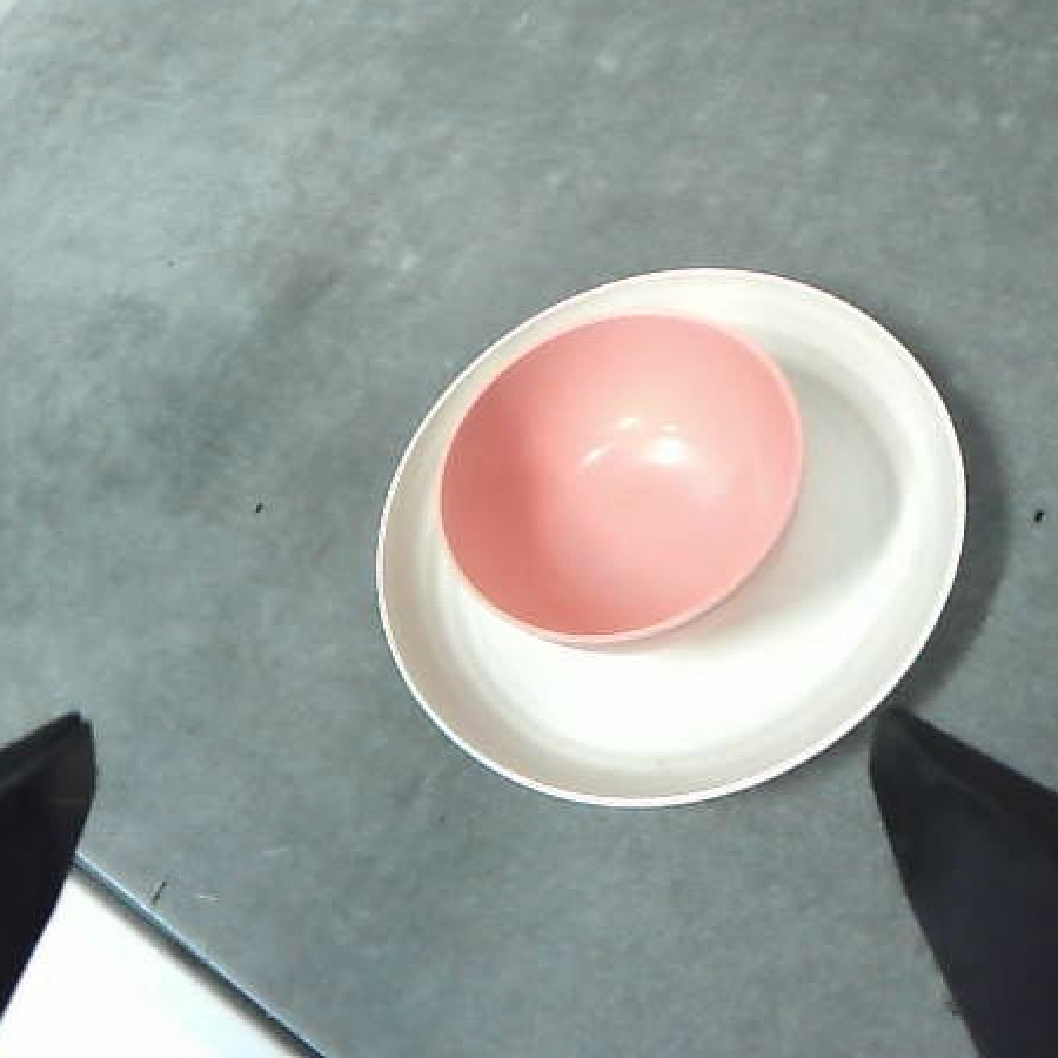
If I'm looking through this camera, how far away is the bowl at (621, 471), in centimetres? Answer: about 39.6 centimetres
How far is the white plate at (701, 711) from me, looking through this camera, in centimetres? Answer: about 34.2 centimetres
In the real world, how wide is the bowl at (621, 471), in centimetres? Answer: about 11.8 centimetres
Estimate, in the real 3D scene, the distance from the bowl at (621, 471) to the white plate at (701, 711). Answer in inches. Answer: about 3.8 inches
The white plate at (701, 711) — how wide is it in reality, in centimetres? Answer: about 20.1 centimetres
